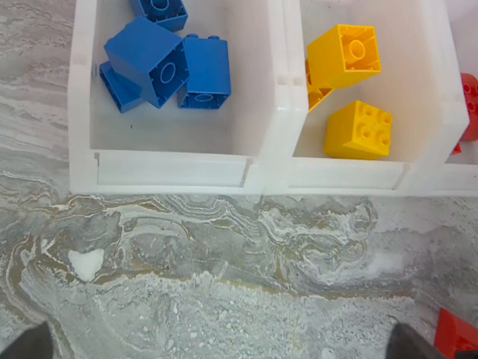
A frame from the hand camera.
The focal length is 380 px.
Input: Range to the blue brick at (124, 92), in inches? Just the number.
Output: 10.0
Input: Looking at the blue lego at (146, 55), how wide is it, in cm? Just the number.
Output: 4.9
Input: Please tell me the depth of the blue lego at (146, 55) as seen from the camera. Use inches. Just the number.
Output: 8.7
